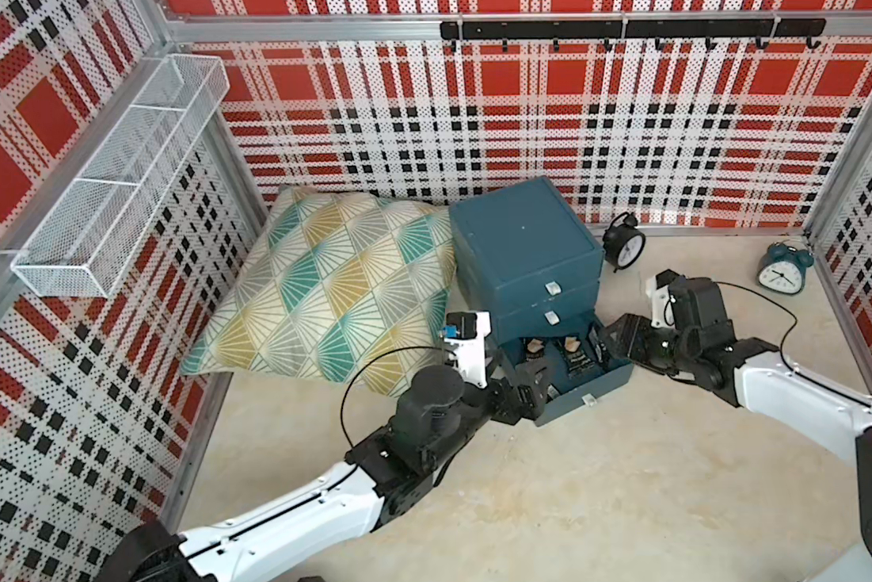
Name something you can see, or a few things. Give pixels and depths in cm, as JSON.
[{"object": "black alarm clock", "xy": [623, 242], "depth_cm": 112.3}, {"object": "teal alarm clock", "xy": [783, 268], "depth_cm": 109.2}]
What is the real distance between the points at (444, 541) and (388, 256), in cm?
46.2
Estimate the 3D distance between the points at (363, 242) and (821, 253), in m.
0.967
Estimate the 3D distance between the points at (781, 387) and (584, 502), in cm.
40.4
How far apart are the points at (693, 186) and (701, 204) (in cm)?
4.9
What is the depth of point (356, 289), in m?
0.947
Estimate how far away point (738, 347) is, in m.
0.687
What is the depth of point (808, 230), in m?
1.267
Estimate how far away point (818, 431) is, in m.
0.554
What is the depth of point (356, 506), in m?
0.553
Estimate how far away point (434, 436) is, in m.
0.623
